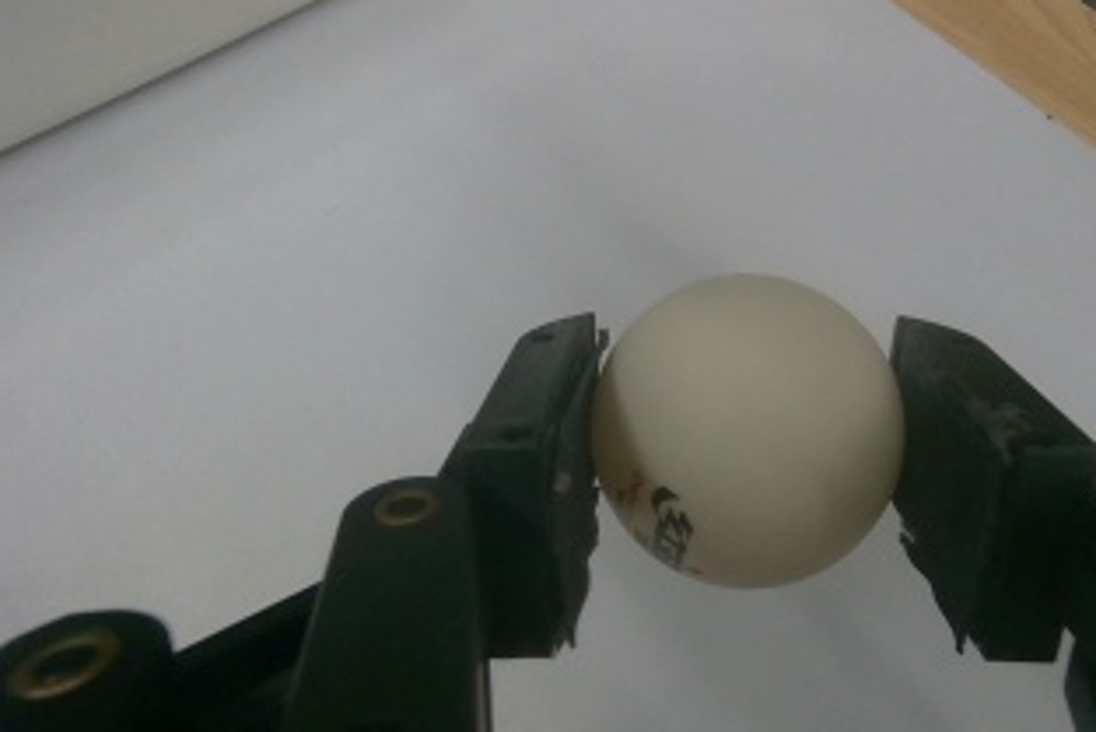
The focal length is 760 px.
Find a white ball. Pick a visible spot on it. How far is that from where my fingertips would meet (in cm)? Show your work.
Where the fingertips would meet: pixel (727, 383), depth: about 11.2 cm
White ball: pixel (751, 436), depth: about 8.1 cm
Forward = object depth - fingertip depth = 8.1 - 11.2 = -3.1 cm
Right of the fingertips: about 0.0 cm
Down from the fingertips: about 0.4 cm
Straight-line distance = sqrt(forward^2 + right^2 + down^2) = sqrt((-3.1)^2 + 0.0^2 + 0.4^2) = 3.1 cm
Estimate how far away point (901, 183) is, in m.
0.275
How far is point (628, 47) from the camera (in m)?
0.293
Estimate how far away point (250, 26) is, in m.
0.270
